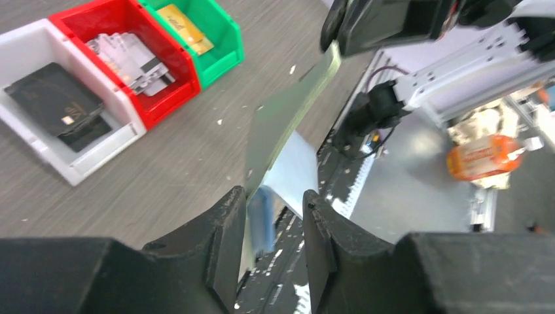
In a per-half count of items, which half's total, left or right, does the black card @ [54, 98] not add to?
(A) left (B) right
(B) right
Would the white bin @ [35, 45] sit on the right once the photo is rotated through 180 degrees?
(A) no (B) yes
(B) yes
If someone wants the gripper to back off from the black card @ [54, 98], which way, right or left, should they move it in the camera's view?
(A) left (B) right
(B) right
